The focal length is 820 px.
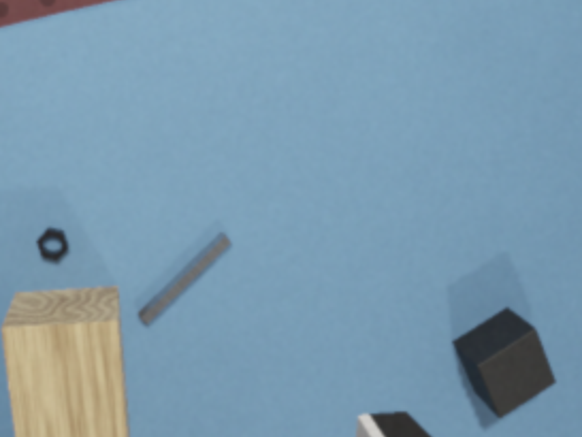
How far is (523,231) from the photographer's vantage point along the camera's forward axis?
0.409 meters

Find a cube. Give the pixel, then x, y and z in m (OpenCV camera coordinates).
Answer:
(504,361), at (0.104, 0.068, 0.384)

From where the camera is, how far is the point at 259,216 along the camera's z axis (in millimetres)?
379

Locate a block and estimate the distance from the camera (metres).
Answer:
[67,382], 0.327 metres

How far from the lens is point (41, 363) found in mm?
323

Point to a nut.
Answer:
(50,252)

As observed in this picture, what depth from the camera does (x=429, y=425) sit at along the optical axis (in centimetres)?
42.3
